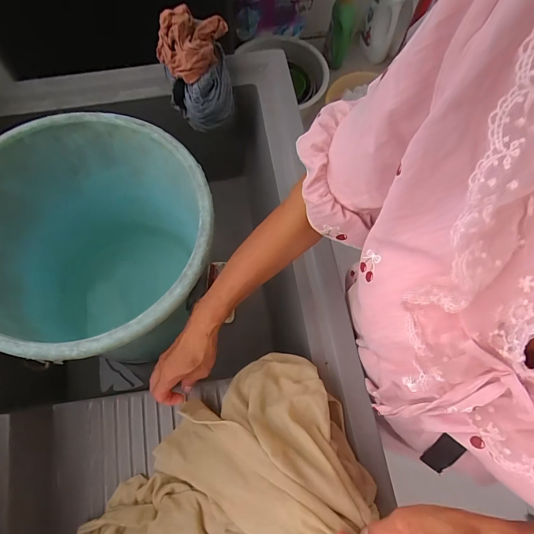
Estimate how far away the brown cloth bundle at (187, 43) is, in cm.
49.9
